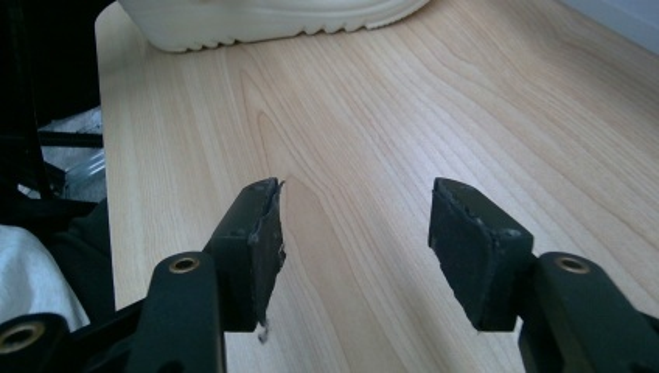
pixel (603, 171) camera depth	6.2 in.
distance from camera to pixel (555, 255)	2.8 in.
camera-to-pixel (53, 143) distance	47.1 in.
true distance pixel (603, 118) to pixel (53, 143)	60.0 in.
